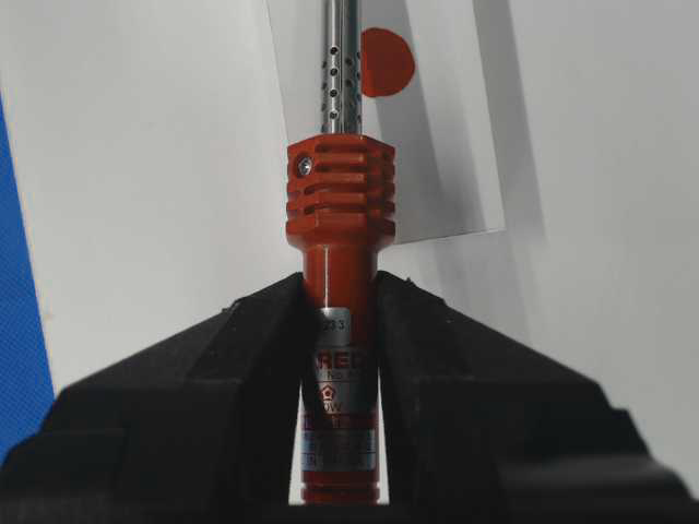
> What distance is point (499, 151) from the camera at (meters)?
0.207 m or so.
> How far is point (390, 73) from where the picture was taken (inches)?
It's about 7.3 in away.
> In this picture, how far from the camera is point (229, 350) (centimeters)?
It's 9.6 cm away.
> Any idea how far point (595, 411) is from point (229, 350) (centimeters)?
Around 4.7 cm.
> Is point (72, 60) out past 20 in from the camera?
nope
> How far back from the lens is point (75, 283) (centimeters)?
Roughly 21.3 cm.
